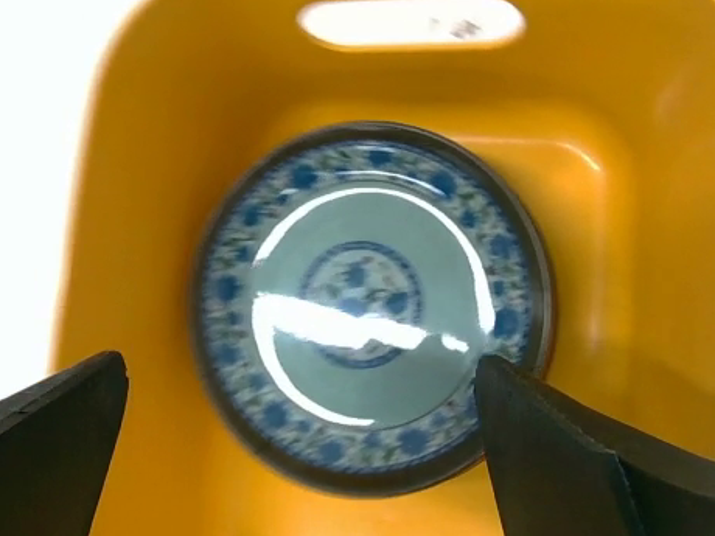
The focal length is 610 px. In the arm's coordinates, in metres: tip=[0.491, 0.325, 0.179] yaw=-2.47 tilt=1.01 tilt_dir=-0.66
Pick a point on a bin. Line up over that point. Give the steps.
Bin: at (681, 154)
Going straight down, the gripper lands at: (403, 359)
Offset right in the picture ≈ 0.099 m
Offset up in the picture ≈ 0.065 m
Picture right, in the arm's axes = (cos(yaw), sin(yaw)) = (cos(-2.47), sin(-2.47)) = (-0.783, -0.622)
Picture up, in the arm's axes = (-sin(yaw), cos(yaw)) = (0.622, -0.783)
Move = offset right × picture right + offset up × picture up = 0.099 × (-0.783, -0.622) + 0.065 × (0.622, -0.783) = (-0.037, -0.112) m
Target = tip + move = (0.491, 0.325) + (-0.037, -0.112) = (0.454, 0.213) m
Length of the move = √((-0.037)² + (-0.112)²) = 0.118 m
Lined up already (within 0.02 m)? 0.118 ≥ 0.02, so no
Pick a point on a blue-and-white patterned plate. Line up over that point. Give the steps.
Blue-and-white patterned plate: at (362, 302)
Going straight down, the gripper lands at: (403, 359)
Offset right in the picture ≈ -0.016 m
Offset up in the picture ≈ 0.023 m
Picture right, in the arm's axes = (cos(yaw), sin(yaw)) = (cos(-2.47), sin(-2.47)) = (-0.783, -0.622)
Picture up, in the arm's axes = (-sin(yaw), cos(yaw)) = (0.622, -0.783)
Move = offset right × picture right + offset up × picture up = -0.016 × (-0.783, -0.622) + 0.023 × (0.622, -0.783) = (0.027, -0.008) m
Target = tip + move = (0.491, 0.325) + (0.027, -0.008) = (0.518, 0.317) m
Length of the move = √(0.027² + (-0.008)²) = 0.028 m
Lined up already (within 0.02 m)? 0.028 ≥ 0.02, so no
